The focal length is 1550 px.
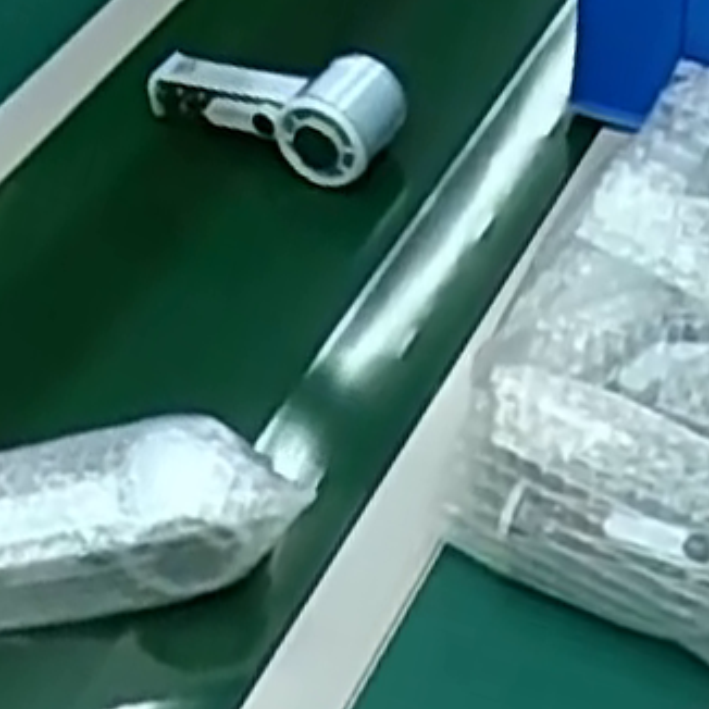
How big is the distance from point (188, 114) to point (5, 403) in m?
0.28

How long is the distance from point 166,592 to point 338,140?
29.2 centimetres

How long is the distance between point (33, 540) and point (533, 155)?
415 mm

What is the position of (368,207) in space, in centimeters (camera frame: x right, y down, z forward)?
(0.8, -8.8, 92.6)

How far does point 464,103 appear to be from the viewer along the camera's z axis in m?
0.91

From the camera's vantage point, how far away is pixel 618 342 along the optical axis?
70.1cm

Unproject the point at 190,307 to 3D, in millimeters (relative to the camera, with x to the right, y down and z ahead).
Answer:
(-108, -31, 1014)

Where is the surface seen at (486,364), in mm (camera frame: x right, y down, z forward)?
(56, 4, 674)

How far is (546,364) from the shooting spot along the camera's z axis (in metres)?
0.68

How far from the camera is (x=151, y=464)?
674 mm

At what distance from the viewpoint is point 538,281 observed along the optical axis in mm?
715

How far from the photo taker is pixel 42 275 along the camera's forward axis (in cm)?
103.6

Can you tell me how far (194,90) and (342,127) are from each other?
113 mm

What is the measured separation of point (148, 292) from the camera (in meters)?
1.02

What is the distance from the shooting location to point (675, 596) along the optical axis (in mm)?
641

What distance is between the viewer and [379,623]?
726 mm
